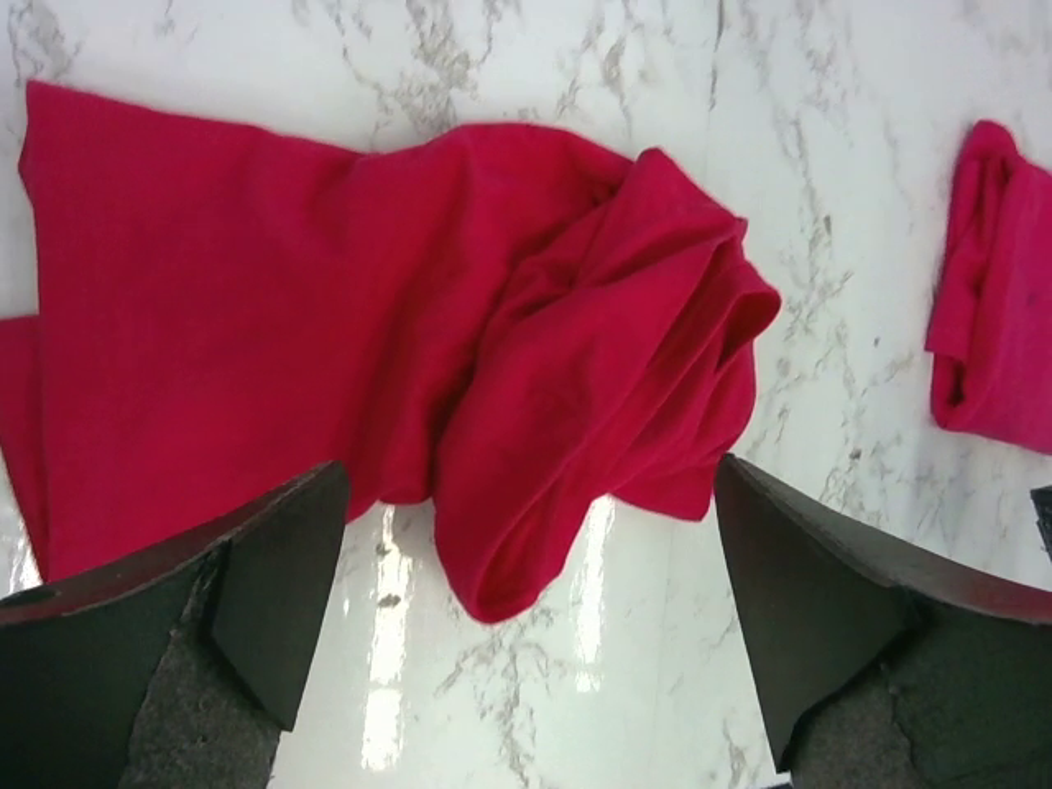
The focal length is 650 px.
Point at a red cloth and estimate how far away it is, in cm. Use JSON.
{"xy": [992, 316], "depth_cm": 46.7}
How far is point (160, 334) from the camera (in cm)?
25.4
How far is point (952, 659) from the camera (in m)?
0.064
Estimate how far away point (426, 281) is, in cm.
28.9
